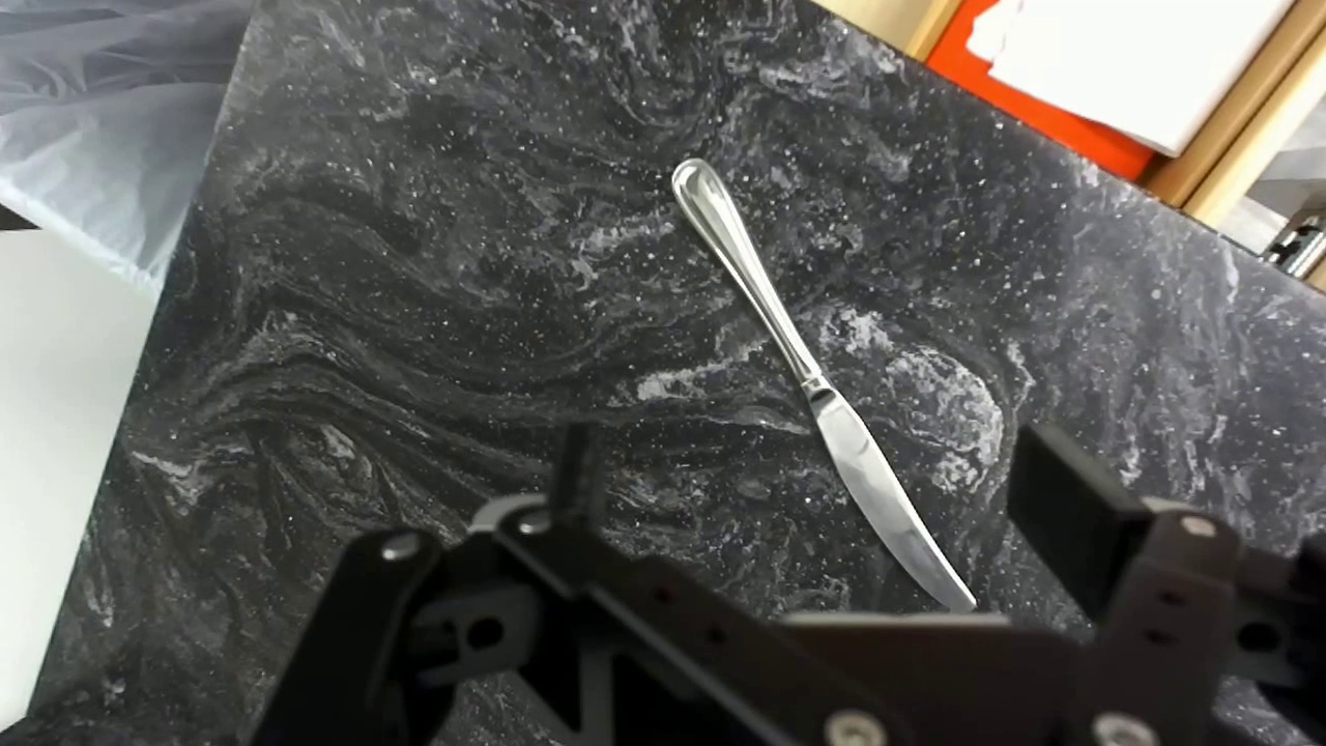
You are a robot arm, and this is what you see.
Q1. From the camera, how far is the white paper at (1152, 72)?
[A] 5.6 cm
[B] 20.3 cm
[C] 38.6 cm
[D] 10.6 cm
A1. C

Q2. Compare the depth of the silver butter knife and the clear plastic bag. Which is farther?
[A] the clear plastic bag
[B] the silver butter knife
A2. A

